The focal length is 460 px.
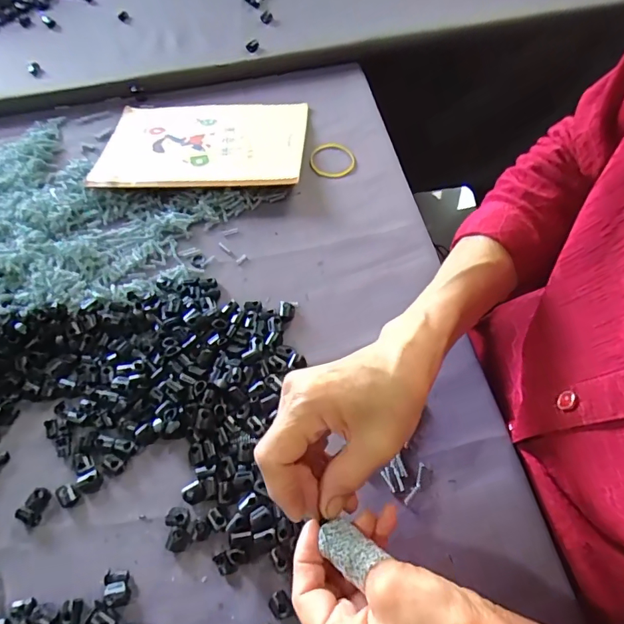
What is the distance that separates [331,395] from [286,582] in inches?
5.40

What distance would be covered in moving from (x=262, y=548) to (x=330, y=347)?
0.514 feet

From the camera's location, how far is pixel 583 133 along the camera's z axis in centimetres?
29.9

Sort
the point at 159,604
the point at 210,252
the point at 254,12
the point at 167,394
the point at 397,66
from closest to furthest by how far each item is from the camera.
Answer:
1. the point at 159,604
2. the point at 167,394
3. the point at 210,252
4. the point at 397,66
5. the point at 254,12

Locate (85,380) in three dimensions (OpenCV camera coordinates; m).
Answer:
(-0.176, 0.056, 0.375)

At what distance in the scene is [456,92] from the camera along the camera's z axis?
0.633 metres

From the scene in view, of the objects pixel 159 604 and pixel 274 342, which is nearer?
pixel 159 604

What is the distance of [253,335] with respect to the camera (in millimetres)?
379

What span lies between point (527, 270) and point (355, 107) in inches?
12.47

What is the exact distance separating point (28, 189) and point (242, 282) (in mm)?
253

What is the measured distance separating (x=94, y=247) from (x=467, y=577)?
412 millimetres

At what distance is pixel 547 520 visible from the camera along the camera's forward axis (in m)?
0.293

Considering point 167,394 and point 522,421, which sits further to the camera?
point 167,394

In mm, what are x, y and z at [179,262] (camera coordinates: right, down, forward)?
(-118, -43, 435)

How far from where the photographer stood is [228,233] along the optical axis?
45.1 cm

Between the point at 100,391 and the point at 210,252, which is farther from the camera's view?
the point at 210,252

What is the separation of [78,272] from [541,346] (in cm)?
38.5

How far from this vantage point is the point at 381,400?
0.242 meters

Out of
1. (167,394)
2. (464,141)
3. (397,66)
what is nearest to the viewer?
(167,394)

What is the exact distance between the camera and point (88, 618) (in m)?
0.282

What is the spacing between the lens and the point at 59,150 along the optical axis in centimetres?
54.4

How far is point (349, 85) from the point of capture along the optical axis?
0.564 meters

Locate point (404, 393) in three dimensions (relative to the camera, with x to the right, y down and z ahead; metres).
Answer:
(0.051, 0.045, 0.247)
